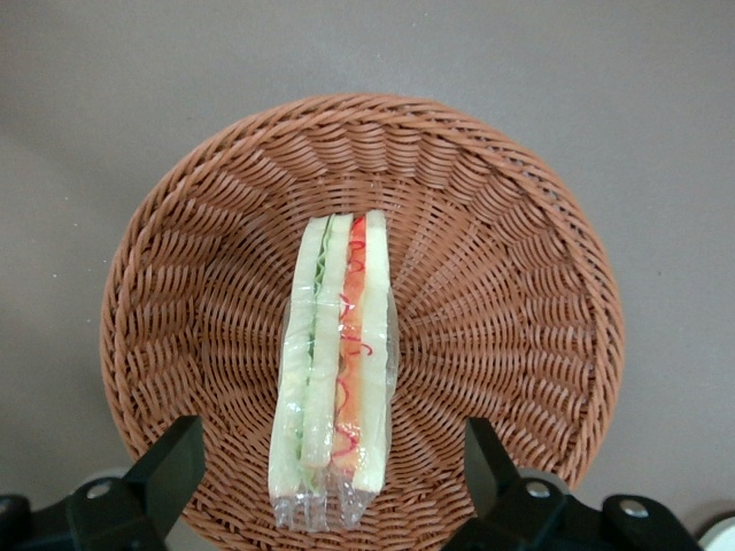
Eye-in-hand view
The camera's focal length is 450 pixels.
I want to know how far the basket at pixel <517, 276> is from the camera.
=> about 28.8 cm
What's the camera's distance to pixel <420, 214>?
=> about 27.6 cm
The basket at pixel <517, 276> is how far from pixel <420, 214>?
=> about 7.5 cm
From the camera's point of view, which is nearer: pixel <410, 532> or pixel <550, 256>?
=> pixel <550, 256>
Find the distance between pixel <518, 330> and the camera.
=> about 29.0 cm
